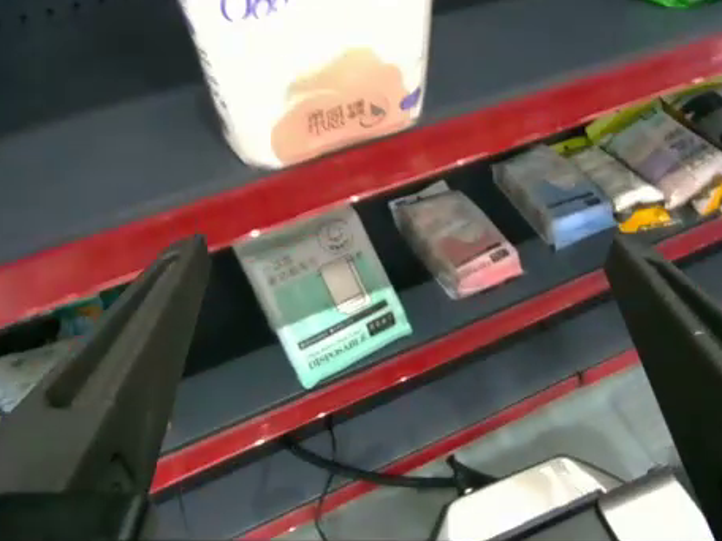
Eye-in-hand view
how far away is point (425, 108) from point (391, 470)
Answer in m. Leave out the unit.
0.813
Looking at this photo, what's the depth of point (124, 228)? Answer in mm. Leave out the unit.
359
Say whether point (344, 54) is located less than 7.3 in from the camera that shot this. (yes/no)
no
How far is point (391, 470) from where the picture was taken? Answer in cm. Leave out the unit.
103.4
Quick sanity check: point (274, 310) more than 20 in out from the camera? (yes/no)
yes
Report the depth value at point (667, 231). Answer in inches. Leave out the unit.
34.4
